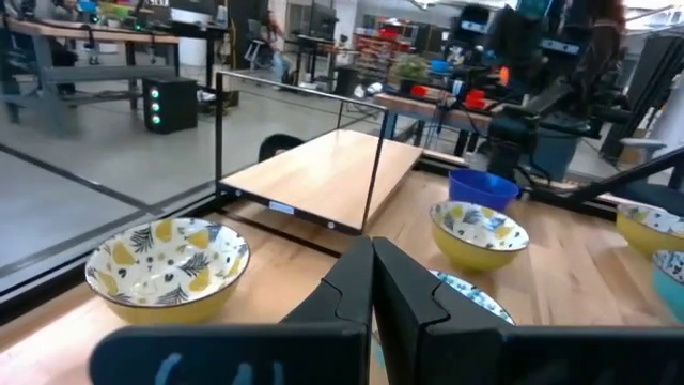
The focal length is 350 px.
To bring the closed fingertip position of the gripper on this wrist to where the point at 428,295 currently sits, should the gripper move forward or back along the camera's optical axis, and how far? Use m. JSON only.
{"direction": "back", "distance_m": 0.041}

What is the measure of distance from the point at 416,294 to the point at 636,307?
494mm

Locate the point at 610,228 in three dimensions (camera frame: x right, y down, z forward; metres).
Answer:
(0.487, 0.059, 0.625)

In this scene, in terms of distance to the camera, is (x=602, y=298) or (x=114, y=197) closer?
(x=602, y=298)

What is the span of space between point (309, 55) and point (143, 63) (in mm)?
1842

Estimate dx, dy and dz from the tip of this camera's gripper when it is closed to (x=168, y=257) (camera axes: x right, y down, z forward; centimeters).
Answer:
(-17.2, 3.7, 20.7)

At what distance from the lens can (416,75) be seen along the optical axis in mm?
1920

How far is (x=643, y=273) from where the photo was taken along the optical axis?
1.606 feet

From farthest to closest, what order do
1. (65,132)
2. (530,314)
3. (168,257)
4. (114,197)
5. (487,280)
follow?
(65,132) → (114,197) → (487,280) → (530,314) → (168,257)

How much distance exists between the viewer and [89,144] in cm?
275.9

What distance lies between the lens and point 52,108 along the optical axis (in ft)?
9.998

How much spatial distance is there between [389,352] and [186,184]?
2.578m

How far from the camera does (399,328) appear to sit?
7.4cm

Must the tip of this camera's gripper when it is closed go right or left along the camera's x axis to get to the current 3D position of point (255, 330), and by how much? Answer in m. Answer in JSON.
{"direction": "left", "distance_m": 0.019}

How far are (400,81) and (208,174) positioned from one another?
1.551 meters

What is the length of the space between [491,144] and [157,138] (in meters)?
3.162

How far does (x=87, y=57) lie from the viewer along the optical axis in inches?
133.09

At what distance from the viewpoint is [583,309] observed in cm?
39.1

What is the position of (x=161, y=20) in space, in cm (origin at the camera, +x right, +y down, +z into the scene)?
(-178.4, -171.1, 335.6)

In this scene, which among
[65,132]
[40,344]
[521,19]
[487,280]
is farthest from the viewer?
[65,132]

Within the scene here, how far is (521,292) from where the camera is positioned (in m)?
0.403

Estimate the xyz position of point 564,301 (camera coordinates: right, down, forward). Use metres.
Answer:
(0.258, 0.123, 0.401)

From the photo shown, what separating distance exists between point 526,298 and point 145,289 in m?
0.392

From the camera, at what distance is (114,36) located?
8.266 feet

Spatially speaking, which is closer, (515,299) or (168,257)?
(168,257)

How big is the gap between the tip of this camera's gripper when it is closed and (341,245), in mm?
327

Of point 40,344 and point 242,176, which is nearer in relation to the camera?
point 40,344
